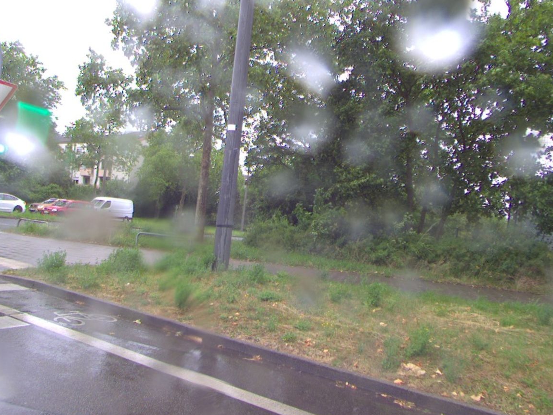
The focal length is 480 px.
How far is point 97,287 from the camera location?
7993 mm

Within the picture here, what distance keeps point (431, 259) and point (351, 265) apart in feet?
7.95

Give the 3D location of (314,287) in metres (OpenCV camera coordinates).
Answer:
(0.71, 1.47, 9.12)

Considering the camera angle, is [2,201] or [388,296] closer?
[388,296]

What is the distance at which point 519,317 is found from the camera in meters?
7.77

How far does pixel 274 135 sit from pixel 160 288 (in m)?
24.3

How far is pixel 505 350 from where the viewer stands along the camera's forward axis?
6196 mm

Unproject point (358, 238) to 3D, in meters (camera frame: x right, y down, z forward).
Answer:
(3.18, 1.18, 19.01)

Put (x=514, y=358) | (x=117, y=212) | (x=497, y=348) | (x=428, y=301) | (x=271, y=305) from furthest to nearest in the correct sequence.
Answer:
(x=117, y=212)
(x=428, y=301)
(x=271, y=305)
(x=497, y=348)
(x=514, y=358)

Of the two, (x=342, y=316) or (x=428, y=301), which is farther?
(x=428, y=301)

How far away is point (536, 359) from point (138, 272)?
22.1 feet

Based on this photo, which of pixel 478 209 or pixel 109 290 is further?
pixel 478 209

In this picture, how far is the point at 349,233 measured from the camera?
2004cm

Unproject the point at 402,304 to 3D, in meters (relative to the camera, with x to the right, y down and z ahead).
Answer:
(2.14, 1.59, 8.22)

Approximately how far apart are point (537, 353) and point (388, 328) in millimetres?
1829

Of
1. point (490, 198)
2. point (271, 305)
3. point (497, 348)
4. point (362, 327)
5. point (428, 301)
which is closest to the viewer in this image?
point (497, 348)

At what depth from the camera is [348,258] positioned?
16572 millimetres

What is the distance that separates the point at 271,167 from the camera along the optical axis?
1424 inches

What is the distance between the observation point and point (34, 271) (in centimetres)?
905

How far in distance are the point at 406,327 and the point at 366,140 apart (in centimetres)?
1254

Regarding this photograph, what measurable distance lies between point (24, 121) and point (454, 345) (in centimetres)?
4151

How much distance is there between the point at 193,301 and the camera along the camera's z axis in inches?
294

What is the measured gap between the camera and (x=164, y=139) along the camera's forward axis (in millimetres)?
67875
